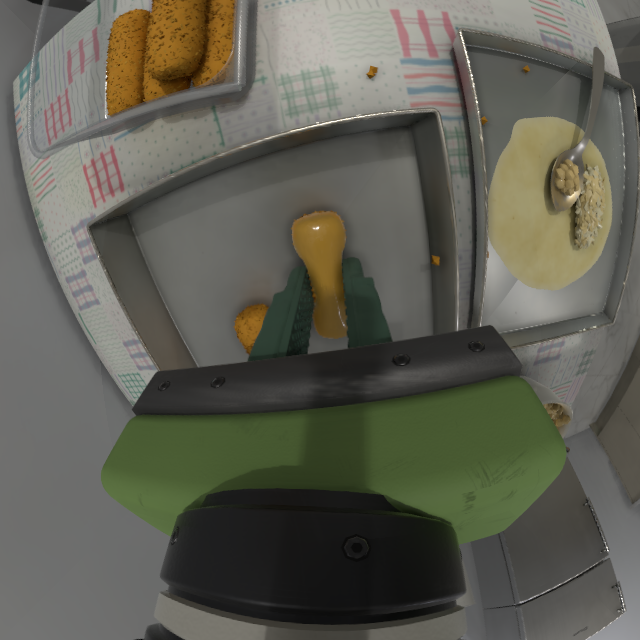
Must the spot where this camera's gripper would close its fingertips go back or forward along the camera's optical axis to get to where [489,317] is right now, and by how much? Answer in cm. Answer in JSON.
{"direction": "forward", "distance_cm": 1.9}

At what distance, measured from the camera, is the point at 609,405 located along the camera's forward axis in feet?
4.401

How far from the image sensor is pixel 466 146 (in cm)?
14.1

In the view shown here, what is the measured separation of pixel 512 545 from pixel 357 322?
1.509 metres

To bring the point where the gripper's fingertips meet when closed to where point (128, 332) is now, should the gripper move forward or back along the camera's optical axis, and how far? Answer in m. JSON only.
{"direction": "forward", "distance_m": 0.045}

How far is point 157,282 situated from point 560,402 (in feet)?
1.118

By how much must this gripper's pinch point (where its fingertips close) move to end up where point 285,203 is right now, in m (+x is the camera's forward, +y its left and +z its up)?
(-0.016, 0.027, 0.047)

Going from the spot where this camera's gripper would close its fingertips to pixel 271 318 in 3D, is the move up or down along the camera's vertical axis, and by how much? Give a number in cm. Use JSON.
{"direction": "down", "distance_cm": 2.7}

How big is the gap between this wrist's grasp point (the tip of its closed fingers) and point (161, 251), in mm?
127

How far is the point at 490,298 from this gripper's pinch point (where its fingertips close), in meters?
0.130

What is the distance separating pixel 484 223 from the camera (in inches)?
5.89

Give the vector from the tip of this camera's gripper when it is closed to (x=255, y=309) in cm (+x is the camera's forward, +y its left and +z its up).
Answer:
(0.6, 4.9, -2.0)

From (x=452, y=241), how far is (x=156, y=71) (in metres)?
0.184

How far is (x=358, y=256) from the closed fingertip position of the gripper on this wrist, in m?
0.026

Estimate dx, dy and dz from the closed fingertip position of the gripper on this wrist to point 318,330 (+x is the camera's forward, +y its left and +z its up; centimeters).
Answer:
(0.4, 0.6, -3.4)

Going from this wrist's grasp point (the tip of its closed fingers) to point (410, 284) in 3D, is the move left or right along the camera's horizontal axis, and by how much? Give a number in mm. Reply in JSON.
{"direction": "right", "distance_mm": 59}

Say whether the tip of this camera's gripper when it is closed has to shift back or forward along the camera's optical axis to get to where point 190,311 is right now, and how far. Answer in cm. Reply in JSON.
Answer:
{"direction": "forward", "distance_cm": 2.7}

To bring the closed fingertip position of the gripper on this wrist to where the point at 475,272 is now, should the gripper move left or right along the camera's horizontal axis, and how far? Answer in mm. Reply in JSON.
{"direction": "right", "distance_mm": 111}

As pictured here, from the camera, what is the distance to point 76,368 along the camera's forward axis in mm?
228

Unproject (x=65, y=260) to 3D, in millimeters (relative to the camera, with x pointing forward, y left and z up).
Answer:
(190, 247, 58)
